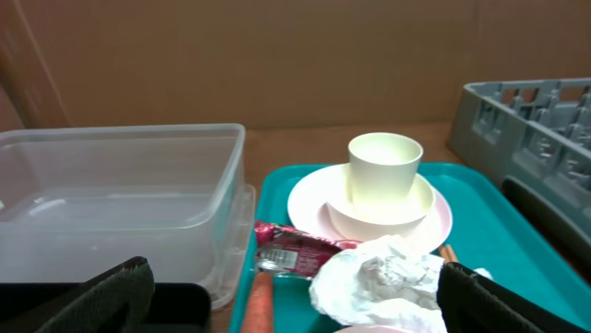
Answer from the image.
### Sweeping your eyes across the image from left to right, which do you reach first, the red snack wrapper or the white cup?
[A] the red snack wrapper
[B] the white cup
[A] the red snack wrapper

### If the image were flipped only top to bottom, which side of the carrot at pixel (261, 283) would the white cup be on, left or right?
[A] left
[B] right
[B] right

### If a printer prints this photo starting from its bottom edge, which of the white cup or the carrot gets printed first?
[A] the white cup
[B] the carrot
[B] the carrot

